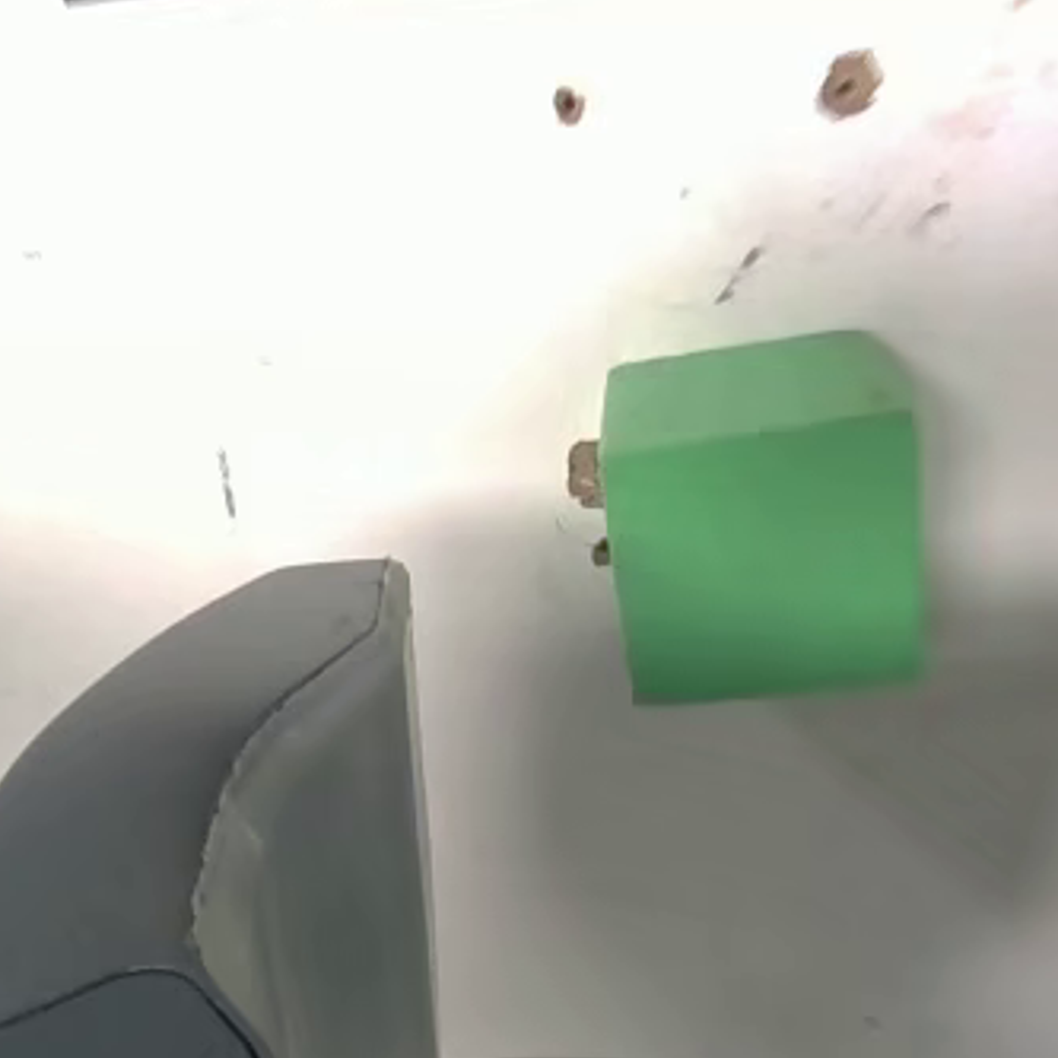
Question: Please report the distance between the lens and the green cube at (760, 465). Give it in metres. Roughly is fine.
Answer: Roughly 0.16 metres from the viewpoint.

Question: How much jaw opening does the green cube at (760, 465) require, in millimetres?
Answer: Maybe 39 millimetres.

